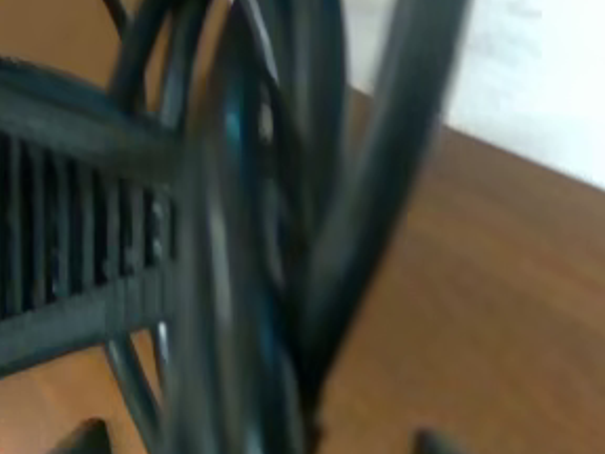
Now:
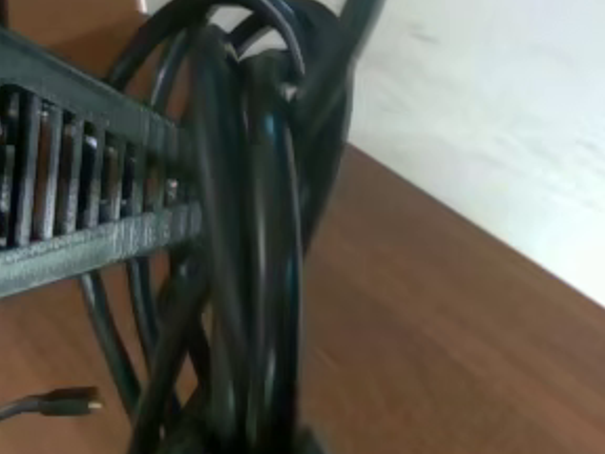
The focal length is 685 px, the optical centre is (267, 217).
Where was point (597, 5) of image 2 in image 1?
out of view
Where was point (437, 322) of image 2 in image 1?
[594, 306]
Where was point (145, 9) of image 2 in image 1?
hidden
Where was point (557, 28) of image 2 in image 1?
out of view
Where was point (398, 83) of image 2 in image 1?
[509, 65]
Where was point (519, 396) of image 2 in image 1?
out of view
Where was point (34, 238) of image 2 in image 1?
moved
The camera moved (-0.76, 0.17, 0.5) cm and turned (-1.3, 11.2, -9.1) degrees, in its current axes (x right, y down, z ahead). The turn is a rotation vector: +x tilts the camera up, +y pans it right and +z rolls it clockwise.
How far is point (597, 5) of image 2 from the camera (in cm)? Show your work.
Same point in image 1: out of view, so can't triangulate
Depth: about 50.8 cm
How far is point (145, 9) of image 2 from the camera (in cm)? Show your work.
Same point in image 1: hidden, so can't triangulate
Depth: about 104.5 cm
